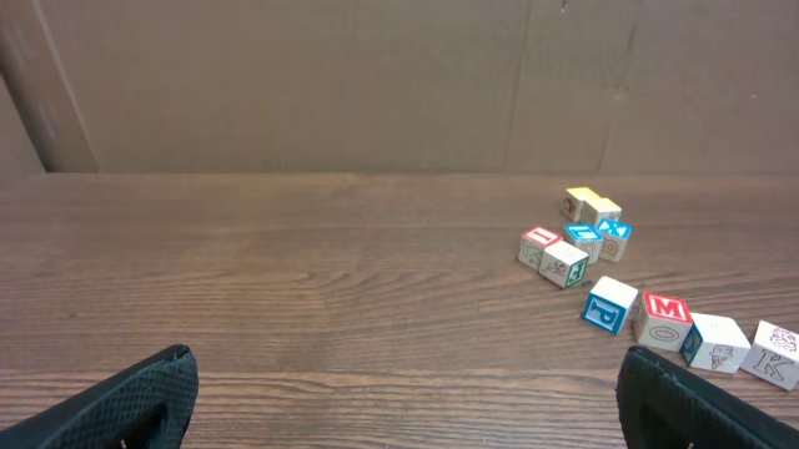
quick check: the block located at (714, 349) left or right of the tool tip
a. right b. left
a
How far back from the lens is the block located at (714, 349)?
a. 1641 mm b. 514 mm c. 919 mm d. 288 mm
d
